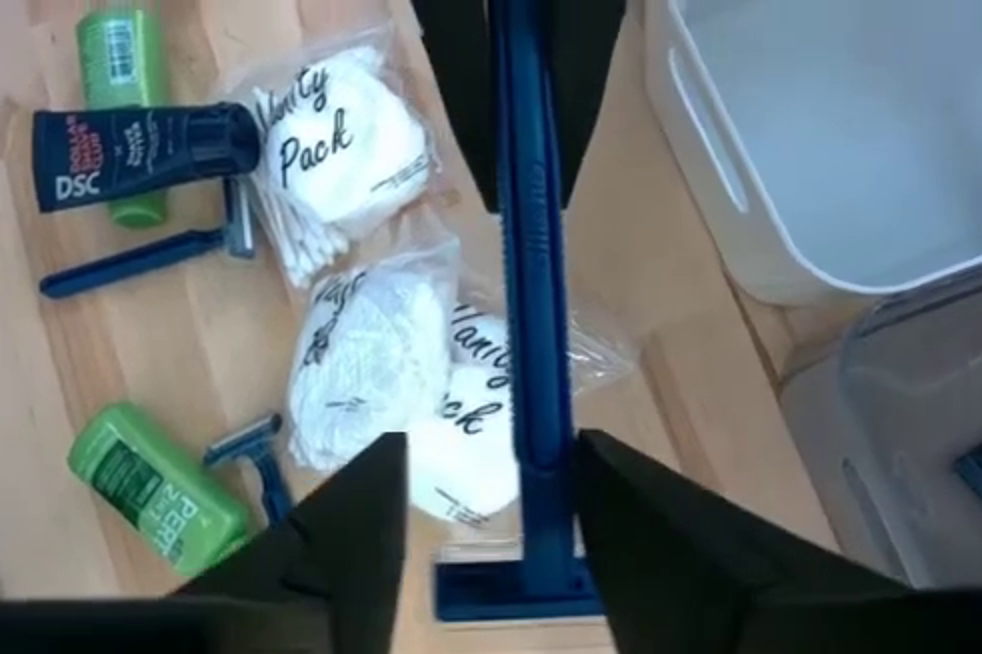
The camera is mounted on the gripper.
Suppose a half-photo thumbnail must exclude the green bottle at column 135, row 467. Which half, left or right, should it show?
right

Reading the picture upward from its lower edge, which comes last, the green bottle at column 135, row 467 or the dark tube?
the dark tube

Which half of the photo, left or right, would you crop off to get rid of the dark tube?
left

